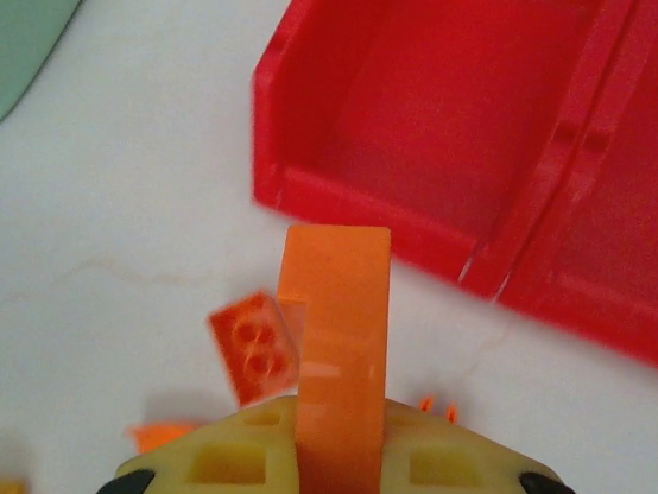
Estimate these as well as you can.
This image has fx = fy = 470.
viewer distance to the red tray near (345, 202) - 8 in
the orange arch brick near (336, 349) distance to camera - 3 in
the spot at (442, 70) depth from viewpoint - 10 in
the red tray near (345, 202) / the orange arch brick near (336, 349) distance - 5 in
